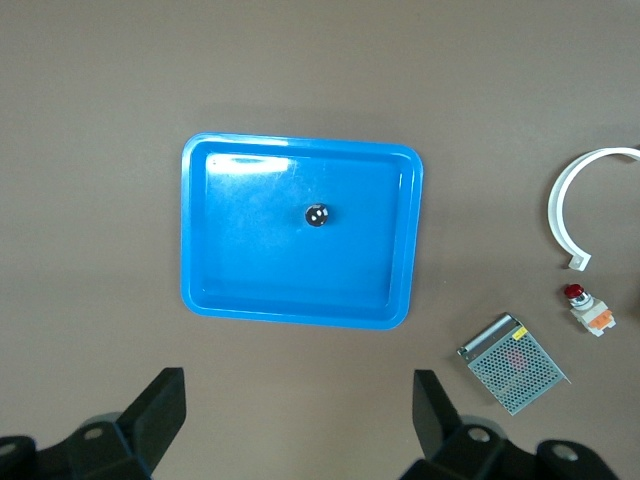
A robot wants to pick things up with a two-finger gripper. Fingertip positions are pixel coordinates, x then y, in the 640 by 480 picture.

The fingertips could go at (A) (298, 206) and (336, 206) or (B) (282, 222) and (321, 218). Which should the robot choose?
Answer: A

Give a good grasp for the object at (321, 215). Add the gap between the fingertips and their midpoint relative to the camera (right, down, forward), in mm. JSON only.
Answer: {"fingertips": [[300, 207], [333, 221]], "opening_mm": 50, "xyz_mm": [-9, -43, 552]}

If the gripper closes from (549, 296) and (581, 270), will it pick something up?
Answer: No

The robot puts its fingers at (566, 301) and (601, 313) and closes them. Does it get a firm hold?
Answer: No

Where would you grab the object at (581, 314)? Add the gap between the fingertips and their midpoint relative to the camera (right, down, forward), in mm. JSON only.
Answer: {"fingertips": [[567, 319], [600, 294]], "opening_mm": 59, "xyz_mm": [393, 94, 579]}

